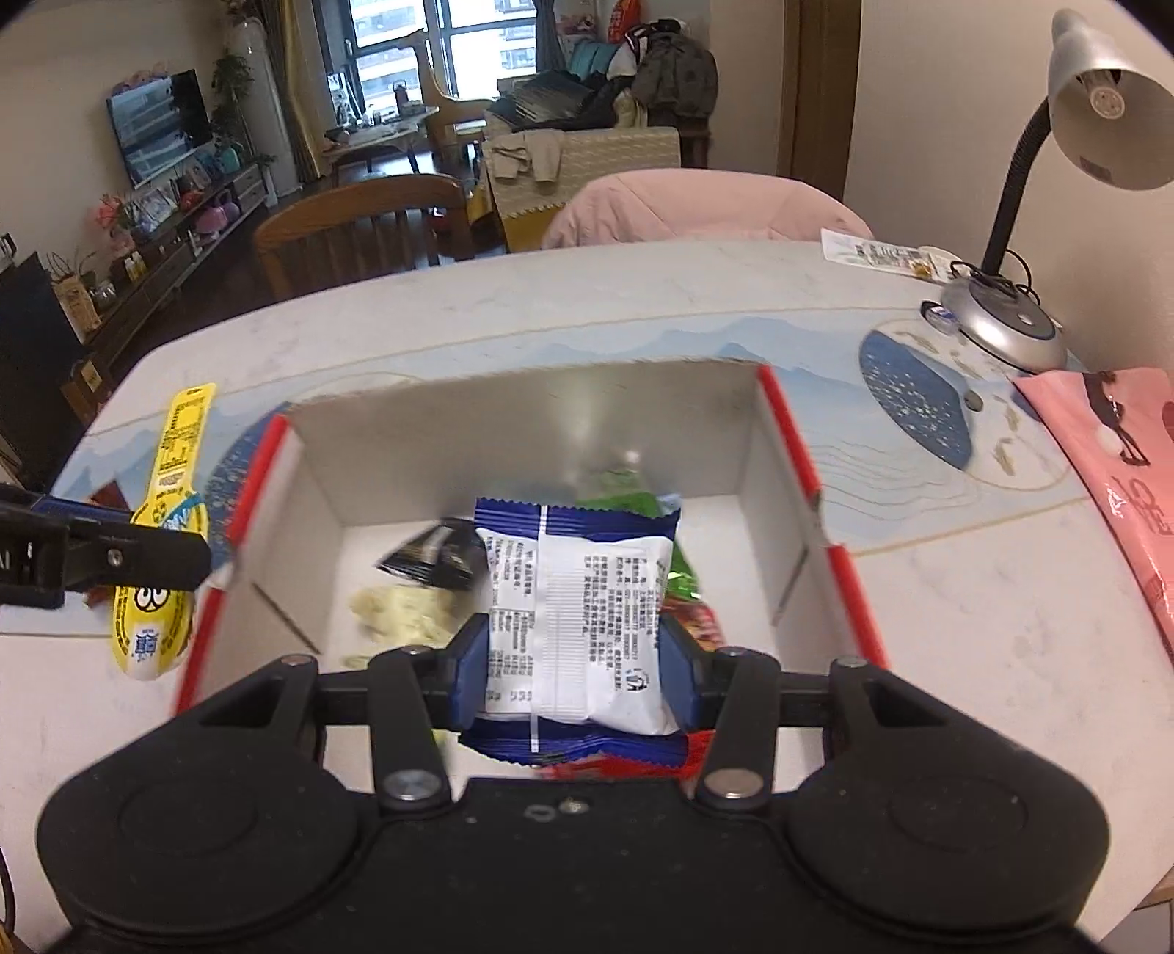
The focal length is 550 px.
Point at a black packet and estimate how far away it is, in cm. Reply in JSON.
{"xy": [434, 558], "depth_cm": 28.2}
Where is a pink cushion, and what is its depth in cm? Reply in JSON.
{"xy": [690, 210], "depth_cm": 70.6}
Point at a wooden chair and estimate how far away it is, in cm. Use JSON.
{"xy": [360, 228], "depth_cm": 95.1}
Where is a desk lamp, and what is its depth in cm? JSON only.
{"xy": [1006, 323], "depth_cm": 44.0}
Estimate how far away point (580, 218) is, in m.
0.76
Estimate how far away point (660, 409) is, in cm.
30.1
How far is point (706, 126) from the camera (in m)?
1.64
